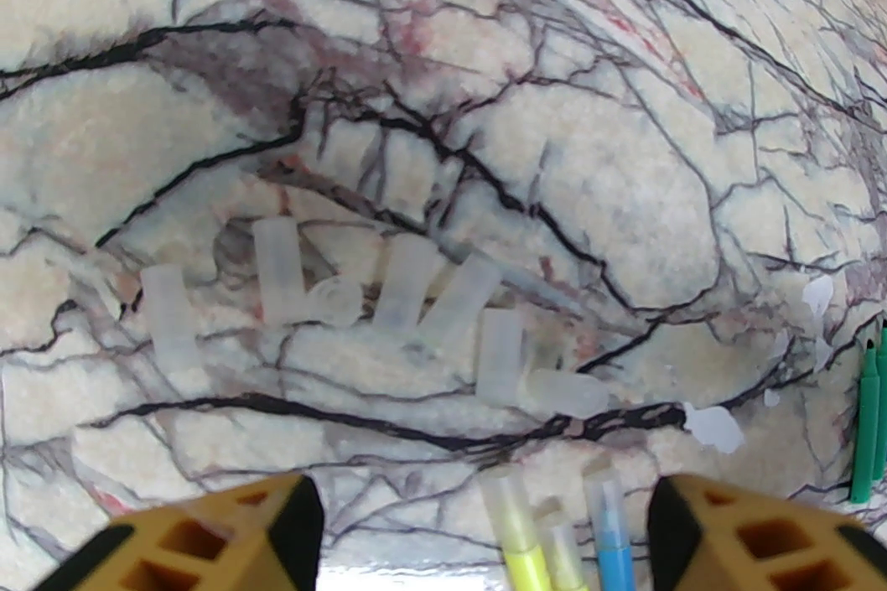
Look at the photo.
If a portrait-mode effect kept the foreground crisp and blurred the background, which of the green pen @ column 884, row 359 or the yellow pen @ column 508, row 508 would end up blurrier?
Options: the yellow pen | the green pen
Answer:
the green pen
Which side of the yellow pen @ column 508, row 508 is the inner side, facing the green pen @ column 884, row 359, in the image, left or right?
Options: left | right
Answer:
right
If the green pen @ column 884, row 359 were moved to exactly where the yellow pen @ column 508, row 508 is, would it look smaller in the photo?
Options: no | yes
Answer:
no
